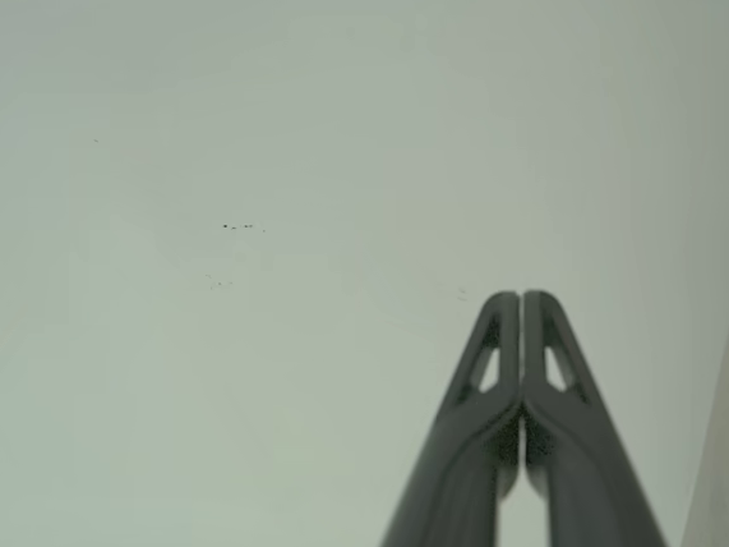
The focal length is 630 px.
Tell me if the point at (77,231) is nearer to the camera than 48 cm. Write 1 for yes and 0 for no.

0

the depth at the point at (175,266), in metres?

~0.791 m

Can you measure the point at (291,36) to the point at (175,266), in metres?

~0.317 m

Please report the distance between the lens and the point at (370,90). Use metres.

~0.614 m

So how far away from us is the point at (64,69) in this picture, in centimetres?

~68.6 cm

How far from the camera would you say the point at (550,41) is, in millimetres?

~545 mm

